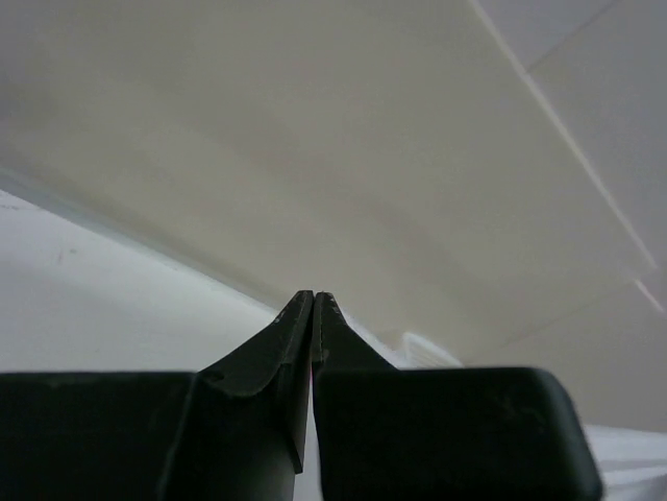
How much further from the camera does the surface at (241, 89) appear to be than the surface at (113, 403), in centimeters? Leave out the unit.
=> 43.3
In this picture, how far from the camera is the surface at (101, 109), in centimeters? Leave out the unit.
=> 47.8
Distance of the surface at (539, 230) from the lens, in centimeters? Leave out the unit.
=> 64.2
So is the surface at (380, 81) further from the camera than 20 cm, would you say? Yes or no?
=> yes
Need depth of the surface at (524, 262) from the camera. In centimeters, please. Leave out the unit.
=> 70.0
